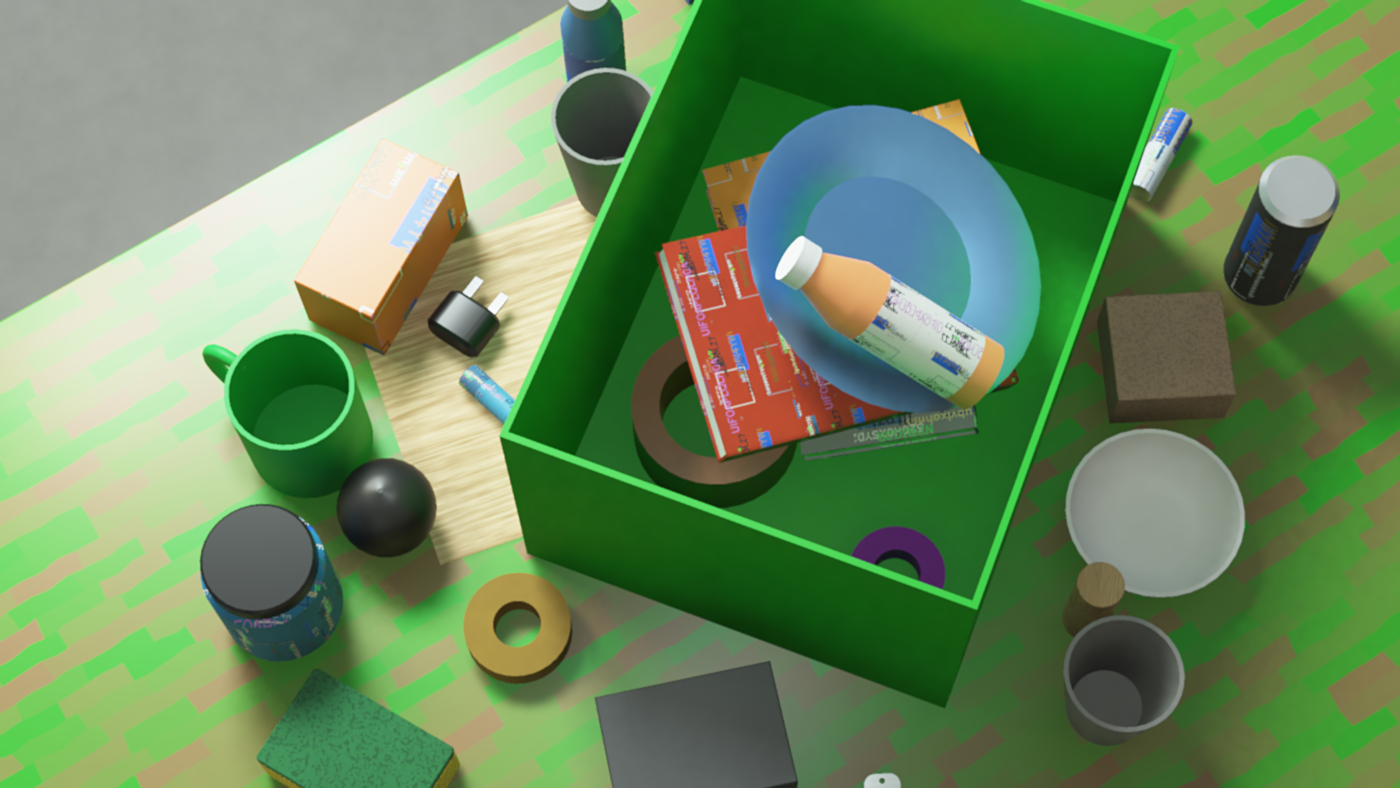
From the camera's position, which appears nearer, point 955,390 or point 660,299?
point 955,390

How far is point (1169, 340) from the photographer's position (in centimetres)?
165.6

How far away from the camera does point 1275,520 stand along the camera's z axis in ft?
5.422

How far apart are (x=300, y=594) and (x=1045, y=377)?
536mm

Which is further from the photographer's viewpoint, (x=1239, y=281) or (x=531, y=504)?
(x=1239, y=281)

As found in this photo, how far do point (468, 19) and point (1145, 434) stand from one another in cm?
132.2

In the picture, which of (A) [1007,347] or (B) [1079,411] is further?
(B) [1079,411]

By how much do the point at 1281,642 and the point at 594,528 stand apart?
1.538 ft

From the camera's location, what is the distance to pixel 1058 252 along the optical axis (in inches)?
68.01

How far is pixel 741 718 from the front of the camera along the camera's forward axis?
153.7cm

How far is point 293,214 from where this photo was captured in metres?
1.748

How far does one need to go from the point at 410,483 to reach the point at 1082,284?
49.5 centimetres

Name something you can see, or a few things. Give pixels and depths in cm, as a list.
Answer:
- bowl (1156,511): 165.2 cm
- jar (271,582): 153.5 cm

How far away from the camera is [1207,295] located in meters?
1.669

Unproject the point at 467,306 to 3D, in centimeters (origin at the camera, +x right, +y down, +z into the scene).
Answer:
(-16.2, -6.1, 169.1)

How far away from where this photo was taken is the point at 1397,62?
5.862ft

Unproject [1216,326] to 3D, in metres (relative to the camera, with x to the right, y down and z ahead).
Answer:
(0.353, -0.046, 1.660)

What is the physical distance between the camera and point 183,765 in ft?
5.234
